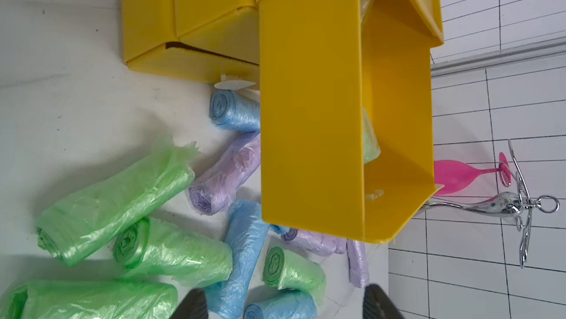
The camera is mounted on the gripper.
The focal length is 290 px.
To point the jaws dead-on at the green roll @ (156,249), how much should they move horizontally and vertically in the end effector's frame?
Left by 0.093 m, down by 0.089 m

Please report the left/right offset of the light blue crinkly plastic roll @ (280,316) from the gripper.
Right by 0.003 m

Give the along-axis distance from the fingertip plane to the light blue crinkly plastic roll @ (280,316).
0.153 m

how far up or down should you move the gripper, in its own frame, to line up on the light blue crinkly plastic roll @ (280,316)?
Down by 0.249 m

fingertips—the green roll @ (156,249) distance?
0.163 m

